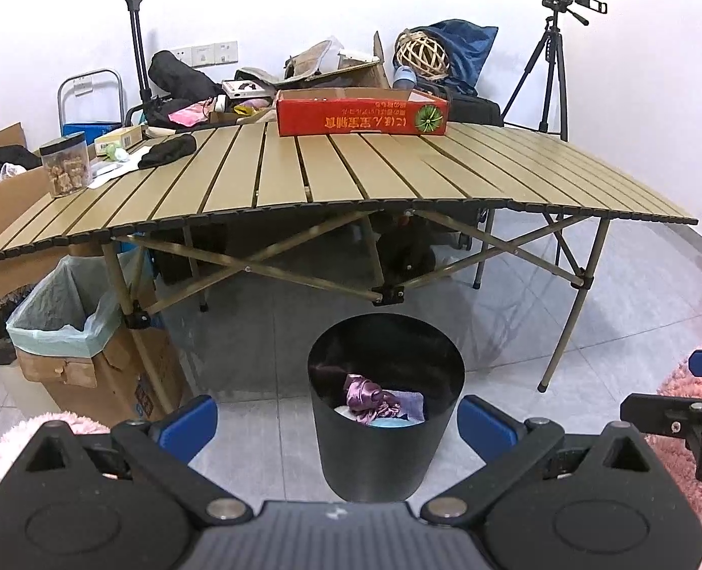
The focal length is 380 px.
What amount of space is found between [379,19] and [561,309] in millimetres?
1241

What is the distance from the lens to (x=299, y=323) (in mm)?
1008

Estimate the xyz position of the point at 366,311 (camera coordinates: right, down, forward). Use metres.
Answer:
(0.045, 0.073, 1.057)

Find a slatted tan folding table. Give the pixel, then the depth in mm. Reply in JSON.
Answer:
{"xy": [341, 180], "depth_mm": 457}

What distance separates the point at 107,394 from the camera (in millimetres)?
518

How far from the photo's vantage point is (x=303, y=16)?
45.25 inches

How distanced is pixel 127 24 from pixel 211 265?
1.043 meters

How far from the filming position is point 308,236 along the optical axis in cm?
50.8

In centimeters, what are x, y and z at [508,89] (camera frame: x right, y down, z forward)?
(71.1, -89.0, 143.0)

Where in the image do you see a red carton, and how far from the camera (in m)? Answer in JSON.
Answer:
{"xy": [361, 114], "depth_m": 0.673}

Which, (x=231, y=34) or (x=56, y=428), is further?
(x=231, y=34)

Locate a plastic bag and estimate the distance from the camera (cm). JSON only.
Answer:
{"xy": [89, 352], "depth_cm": 44.8}

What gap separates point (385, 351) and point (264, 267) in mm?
260

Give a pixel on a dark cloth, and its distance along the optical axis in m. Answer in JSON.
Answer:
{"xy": [167, 151], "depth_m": 0.569}

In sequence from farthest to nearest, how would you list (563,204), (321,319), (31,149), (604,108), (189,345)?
(604,108) → (31,149) → (321,319) → (189,345) → (563,204)

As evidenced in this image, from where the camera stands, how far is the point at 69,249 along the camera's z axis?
2.134 ft

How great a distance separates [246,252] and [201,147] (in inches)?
27.16

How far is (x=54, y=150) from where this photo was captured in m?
0.444

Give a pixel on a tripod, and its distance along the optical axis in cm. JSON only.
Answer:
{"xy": [551, 64], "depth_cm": 111.1}

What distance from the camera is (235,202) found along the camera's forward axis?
40.2cm

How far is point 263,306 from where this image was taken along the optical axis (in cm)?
106.3

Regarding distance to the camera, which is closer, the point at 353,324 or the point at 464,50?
the point at 353,324

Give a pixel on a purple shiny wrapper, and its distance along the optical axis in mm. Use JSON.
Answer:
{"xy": [366, 395], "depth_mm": 598}
